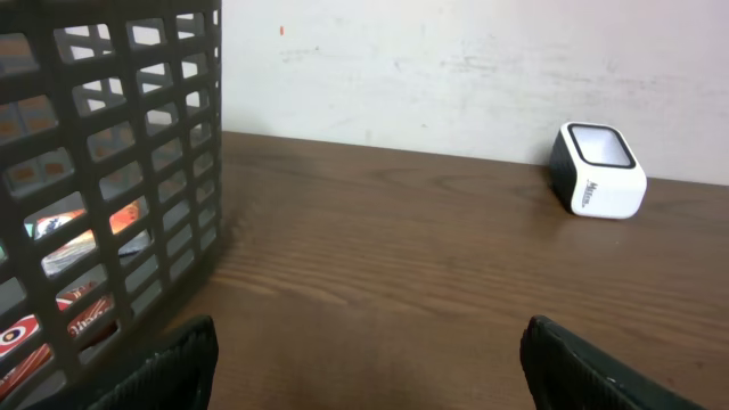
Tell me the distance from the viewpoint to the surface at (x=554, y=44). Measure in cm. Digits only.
51.0
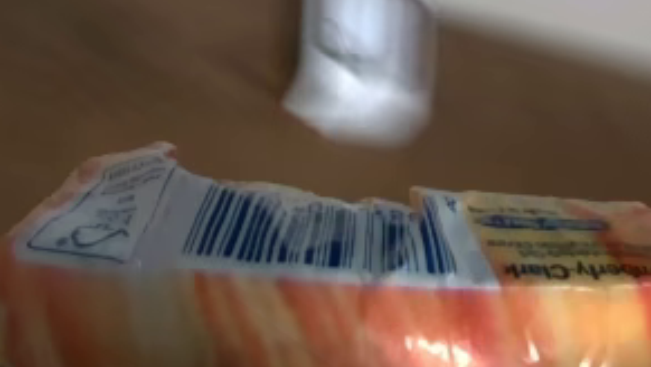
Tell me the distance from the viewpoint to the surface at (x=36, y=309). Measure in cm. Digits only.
6.7
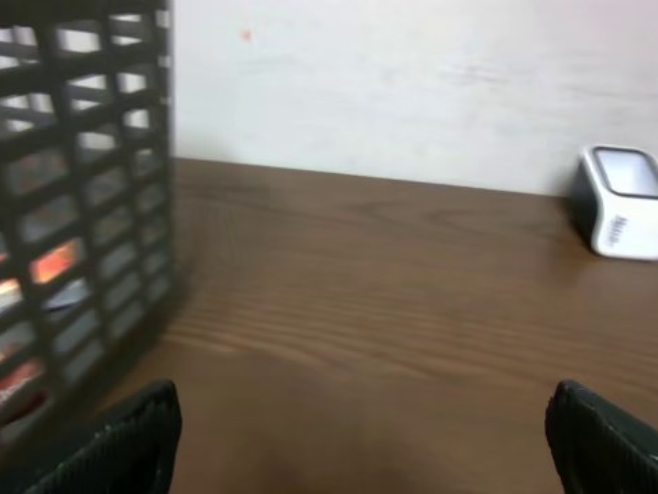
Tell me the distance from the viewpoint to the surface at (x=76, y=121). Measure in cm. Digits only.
19.8
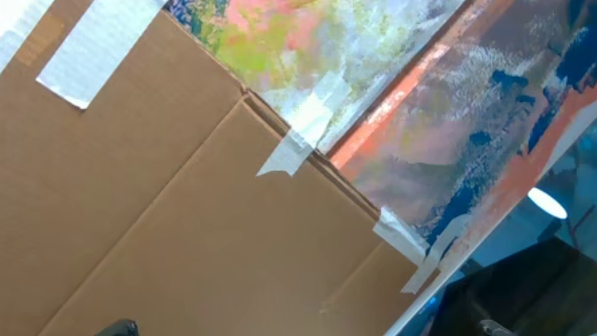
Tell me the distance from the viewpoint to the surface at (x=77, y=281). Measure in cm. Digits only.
49.9
